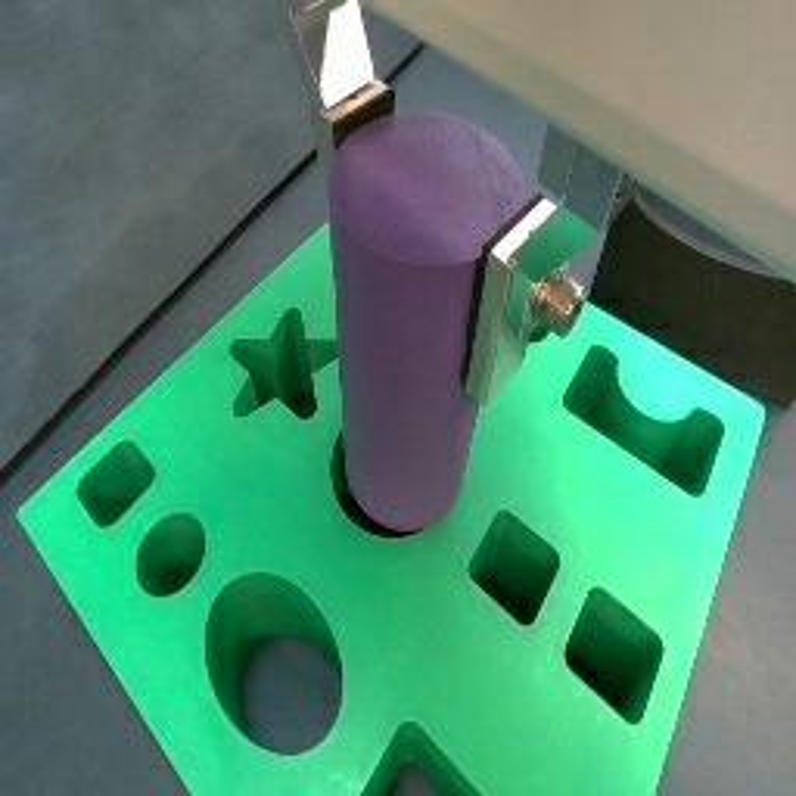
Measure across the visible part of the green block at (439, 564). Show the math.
Physical size: about 25.6 cm
Opposite edges: (71, 457), (701, 640)
Size in the image = sqrt((701 - 71)^2 + (640 - 457)^2) = 656 px
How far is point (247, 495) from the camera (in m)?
0.201
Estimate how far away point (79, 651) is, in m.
0.222
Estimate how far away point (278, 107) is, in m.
0.407
